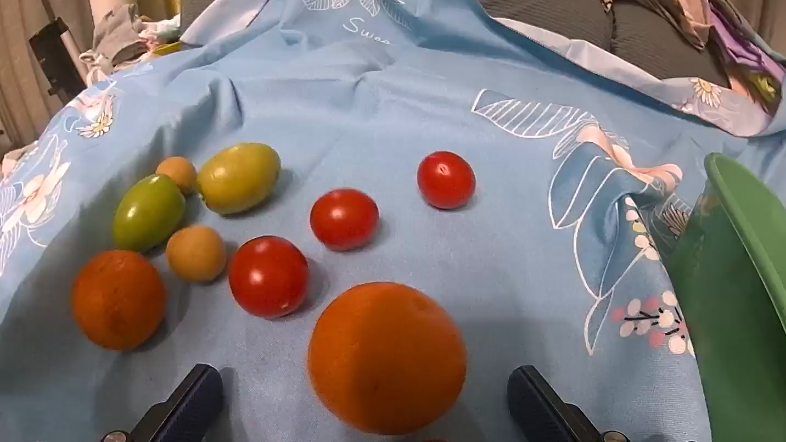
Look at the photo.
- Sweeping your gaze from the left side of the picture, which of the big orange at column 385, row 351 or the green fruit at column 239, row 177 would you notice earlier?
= the green fruit
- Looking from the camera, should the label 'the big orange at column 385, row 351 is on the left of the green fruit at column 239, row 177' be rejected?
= yes
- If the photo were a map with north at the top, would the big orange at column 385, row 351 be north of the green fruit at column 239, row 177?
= no
